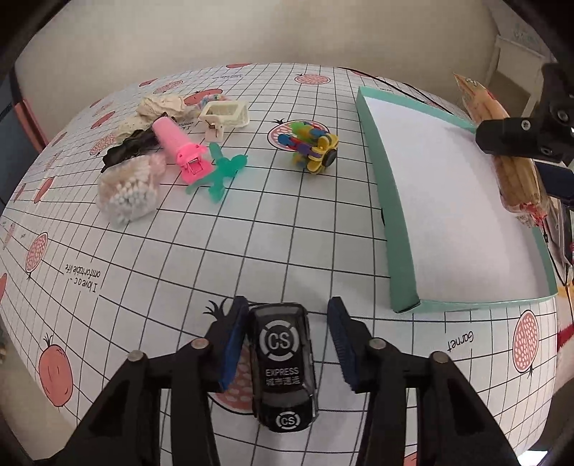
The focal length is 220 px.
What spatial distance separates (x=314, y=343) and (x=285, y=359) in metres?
0.03

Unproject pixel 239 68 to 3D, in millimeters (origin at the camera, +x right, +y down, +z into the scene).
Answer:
(-105, -403, 371)

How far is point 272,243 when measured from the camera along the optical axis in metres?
0.15

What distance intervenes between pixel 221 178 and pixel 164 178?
0.07 metres

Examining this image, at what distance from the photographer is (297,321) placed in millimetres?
102

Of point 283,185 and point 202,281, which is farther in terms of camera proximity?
point 283,185

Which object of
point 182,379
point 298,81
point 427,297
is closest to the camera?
point 182,379

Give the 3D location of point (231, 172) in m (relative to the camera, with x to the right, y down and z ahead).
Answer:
(-0.046, -0.063, 0.176)

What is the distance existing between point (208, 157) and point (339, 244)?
152 mm

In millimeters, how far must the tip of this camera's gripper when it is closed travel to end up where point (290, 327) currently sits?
30

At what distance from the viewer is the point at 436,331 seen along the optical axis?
0.386 feet

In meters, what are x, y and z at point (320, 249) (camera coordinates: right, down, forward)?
(0.023, 0.002, 0.149)

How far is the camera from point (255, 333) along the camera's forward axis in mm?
99

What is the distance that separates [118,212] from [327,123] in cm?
24.0

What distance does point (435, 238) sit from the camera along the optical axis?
151 millimetres

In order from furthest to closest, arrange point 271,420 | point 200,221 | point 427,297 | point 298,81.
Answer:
point 298,81
point 200,221
point 427,297
point 271,420

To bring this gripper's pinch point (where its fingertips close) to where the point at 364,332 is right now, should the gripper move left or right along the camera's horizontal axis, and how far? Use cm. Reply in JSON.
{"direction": "right", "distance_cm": 3.4}

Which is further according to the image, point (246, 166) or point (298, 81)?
point (298, 81)

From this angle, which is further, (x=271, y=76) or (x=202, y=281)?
(x=271, y=76)

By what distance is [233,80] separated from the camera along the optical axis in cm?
32.5

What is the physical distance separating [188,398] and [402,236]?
13.5cm

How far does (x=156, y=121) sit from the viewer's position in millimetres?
185

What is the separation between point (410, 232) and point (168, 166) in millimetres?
236

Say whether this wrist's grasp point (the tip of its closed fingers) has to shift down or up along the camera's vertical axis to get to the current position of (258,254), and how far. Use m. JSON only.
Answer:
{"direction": "up", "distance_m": 0.030}

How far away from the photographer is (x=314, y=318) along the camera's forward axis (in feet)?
0.41

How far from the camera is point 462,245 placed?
148mm

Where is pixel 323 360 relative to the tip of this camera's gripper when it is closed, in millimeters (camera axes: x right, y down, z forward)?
(22, 31, -17)
